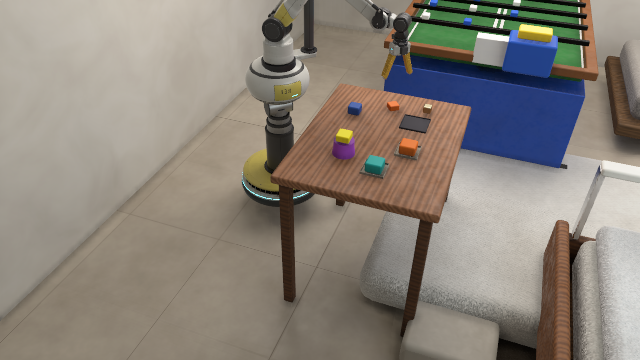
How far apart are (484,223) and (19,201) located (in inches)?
91.60

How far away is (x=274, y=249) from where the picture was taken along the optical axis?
2.92 m

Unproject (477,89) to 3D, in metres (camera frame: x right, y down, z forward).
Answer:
(0.932, -0.535, 3.083)

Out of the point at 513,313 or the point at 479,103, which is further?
the point at 479,103

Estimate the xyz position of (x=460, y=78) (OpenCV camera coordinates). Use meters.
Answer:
(0.831, -0.600, 3.082)

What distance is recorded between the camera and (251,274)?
2.77 metres

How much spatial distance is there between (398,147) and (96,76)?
1.65 meters

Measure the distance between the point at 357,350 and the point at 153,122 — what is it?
75.66 inches

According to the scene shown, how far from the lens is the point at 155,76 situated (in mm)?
3236

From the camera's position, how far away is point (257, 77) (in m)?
2.62

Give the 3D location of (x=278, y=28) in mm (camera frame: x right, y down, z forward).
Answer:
(-198, -724, 2491)

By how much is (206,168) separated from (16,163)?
4.220ft

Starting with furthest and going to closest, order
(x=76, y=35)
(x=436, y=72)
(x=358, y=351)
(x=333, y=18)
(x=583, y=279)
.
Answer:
1. (x=333, y=18)
2. (x=436, y=72)
3. (x=76, y=35)
4. (x=358, y=351)
5. (x=583, y=279)

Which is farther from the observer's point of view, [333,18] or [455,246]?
[333,18]

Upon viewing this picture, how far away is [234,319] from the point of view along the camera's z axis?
2.54 metres

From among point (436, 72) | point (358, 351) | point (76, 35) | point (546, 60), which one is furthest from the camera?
point (436, 72)

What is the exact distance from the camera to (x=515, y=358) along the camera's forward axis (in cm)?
237.3

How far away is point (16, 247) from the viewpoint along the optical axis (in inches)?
98.82

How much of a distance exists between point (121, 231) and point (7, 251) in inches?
25.49

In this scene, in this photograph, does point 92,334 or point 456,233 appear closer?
point 92,334

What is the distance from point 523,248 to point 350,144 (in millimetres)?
1118

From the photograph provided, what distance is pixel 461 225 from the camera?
2.77 meters

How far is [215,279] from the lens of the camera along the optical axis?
107.90 inches
